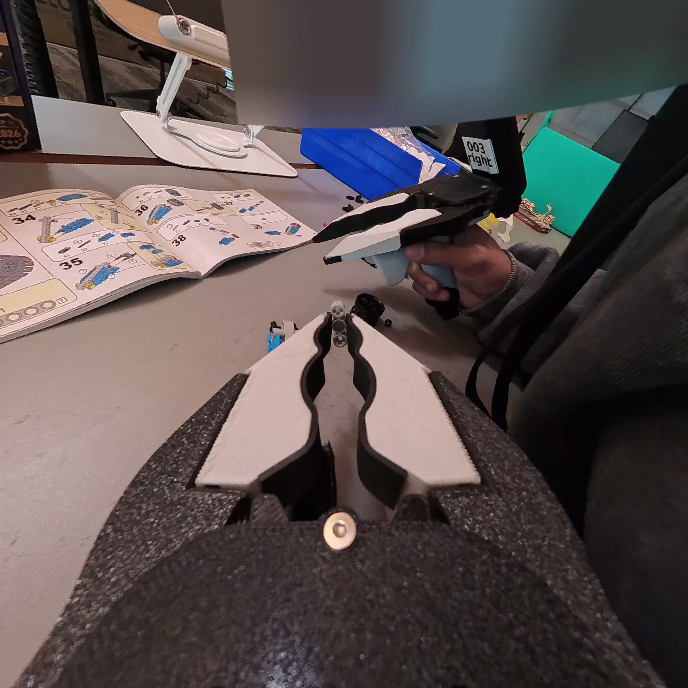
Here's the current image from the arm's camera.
Estimate the depth separation of point (453, 138) relative to point (495, 171).
[1] 376.9cm [2] 109.3cm [3] 699.8cm [4] 203.0cm
Answer:
[4]
Estimate the depth separation of point (199, 68) relative to point (56, 208).
[1] 382.3cm [2] 81.3cm [3] 228.2cm [4] 136.3cm
Answer:
[3]
Estimate the depth separation of point (283, 278) relative to point (495, 165).
[1] 2.4cm [2] 6.0cm [3] 3.8cm [4] 1.5cm
Answer:
[2]
Between point (495, 171) and point (495, 165), how far is it?
Answer:
0.7cm
How far do you reckon point (283, 278) is from point (199, 68)?
[1] 342.2cm [2] 606.4cm
Answer:
[1]
